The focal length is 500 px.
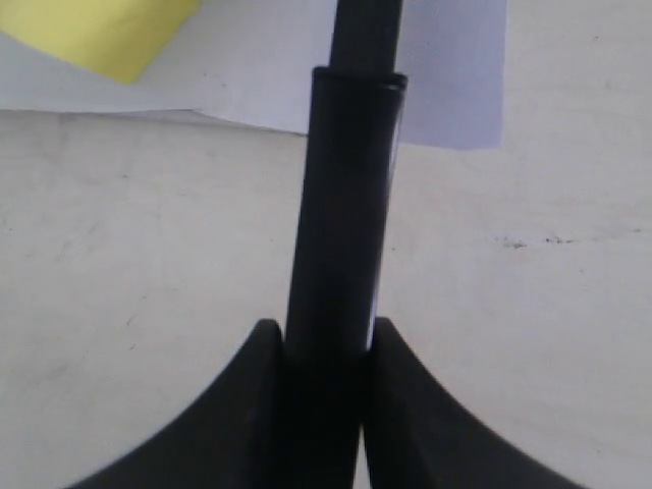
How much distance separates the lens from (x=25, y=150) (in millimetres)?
213

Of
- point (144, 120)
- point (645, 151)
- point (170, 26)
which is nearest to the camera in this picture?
point (170, 26)

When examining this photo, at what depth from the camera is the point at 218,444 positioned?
68 millimetres

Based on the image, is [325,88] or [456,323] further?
[456,323]

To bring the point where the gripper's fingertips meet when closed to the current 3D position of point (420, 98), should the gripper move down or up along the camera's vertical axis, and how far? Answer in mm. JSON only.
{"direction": "up", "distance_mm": 70}

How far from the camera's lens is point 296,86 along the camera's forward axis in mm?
158

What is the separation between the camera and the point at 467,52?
5.94 inches

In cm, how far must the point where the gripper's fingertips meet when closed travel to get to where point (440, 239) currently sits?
9.1

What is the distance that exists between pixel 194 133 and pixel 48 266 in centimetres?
8.6

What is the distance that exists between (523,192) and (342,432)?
14.3cm

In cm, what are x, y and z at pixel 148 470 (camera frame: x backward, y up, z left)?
(-6.0, -3.0, 2.0)

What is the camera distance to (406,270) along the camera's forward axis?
19.8 cm

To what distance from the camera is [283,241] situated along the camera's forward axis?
203 mm

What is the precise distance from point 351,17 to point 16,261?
0.640 feet

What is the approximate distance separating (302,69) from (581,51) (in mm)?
103

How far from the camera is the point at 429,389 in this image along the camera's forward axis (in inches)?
3.25

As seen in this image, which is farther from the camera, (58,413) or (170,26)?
(58,413)

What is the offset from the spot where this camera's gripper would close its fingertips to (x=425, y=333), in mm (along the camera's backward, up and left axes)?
(-78, -12, -41)

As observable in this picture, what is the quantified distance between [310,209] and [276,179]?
0.11m

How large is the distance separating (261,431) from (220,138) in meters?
0.14

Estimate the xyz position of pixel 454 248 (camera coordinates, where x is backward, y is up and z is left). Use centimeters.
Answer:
(-19.4, -1.2, -5.2)

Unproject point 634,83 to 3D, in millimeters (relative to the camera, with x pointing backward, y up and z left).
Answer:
(-181, 47, -111)

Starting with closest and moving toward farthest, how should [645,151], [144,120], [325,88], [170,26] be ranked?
[325,88], [170,26], [645,151], [144,120]

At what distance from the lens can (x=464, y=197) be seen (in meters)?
0.19

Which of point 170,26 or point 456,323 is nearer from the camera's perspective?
point 170,26

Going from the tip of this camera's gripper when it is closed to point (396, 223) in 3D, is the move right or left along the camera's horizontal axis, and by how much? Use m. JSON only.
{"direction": "right", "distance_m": 0.030}

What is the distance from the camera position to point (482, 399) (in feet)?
0.65
